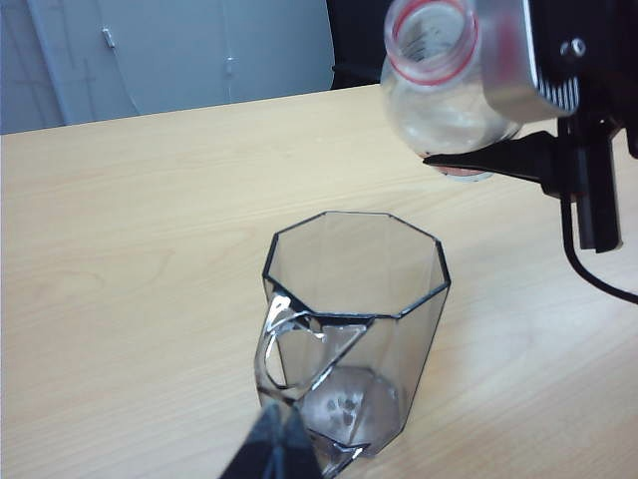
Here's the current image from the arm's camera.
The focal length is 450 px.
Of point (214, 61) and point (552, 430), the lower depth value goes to point (552, 430).
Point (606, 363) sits 28 cm from the camera.
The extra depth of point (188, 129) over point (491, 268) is 26 cm.
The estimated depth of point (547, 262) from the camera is 36 cm.
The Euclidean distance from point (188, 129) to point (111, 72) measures 128 cm.
